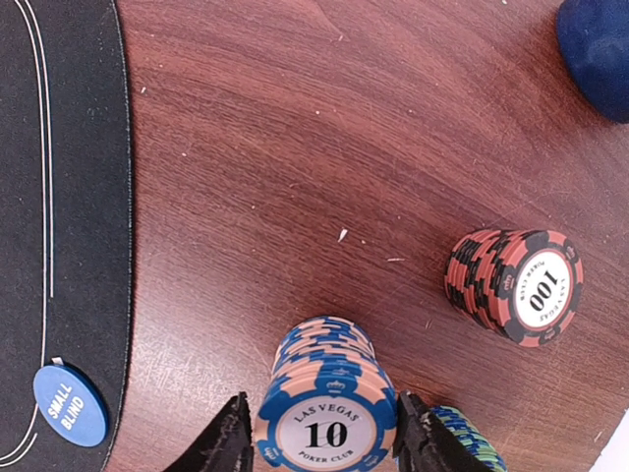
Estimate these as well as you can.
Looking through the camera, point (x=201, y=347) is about 5.1 in away.
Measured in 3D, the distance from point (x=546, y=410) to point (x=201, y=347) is 7.3 in.
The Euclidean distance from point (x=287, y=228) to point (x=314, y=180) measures 0.8 in.
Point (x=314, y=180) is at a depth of 5.0 in.
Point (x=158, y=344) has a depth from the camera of 5.0 in.
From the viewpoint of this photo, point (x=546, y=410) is 5.5 in away.
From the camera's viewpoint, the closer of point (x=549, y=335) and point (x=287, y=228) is point (x=549, y=335).
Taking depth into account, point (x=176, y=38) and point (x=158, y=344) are 5.3 in apart.
